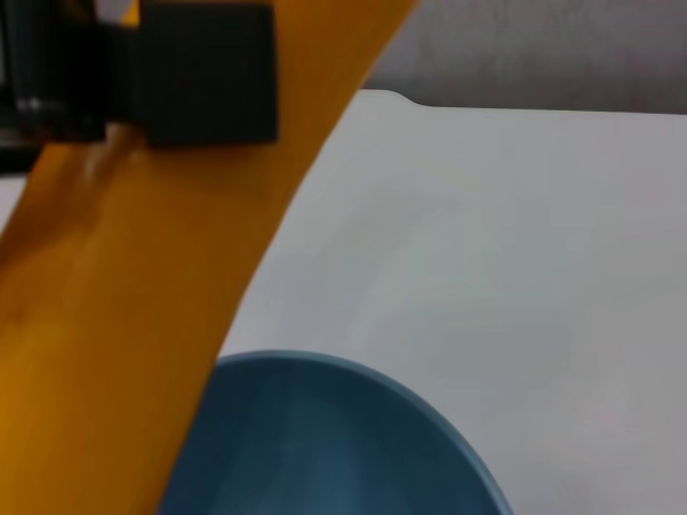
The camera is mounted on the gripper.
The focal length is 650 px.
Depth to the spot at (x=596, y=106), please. roughly 0.529 m
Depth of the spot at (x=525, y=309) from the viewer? roughly 0.370 m
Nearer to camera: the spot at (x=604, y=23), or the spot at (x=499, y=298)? the spot at (x=499, y=298)
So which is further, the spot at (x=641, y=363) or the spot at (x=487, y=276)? the spot at (x=487, y=276)
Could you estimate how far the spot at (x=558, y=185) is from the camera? roughly 0.445 m
